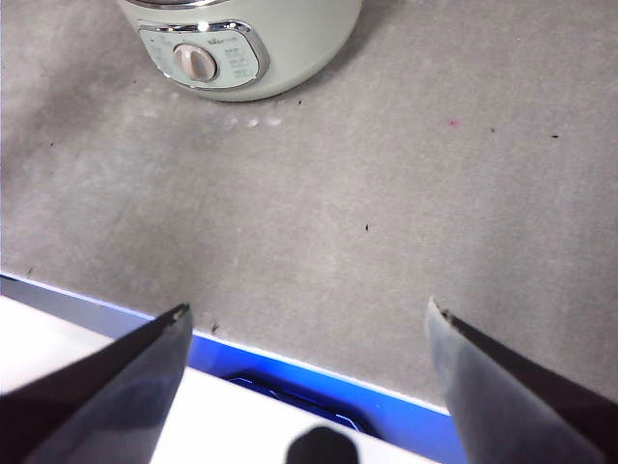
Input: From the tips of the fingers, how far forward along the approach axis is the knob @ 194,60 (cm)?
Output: About 31.2cm
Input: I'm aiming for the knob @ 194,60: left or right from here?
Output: Left
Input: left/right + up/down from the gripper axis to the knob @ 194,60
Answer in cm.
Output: 10.9cm to the left, 7.2cm up
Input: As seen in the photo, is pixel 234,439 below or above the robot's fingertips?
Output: Below
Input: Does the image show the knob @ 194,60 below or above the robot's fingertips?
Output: Above
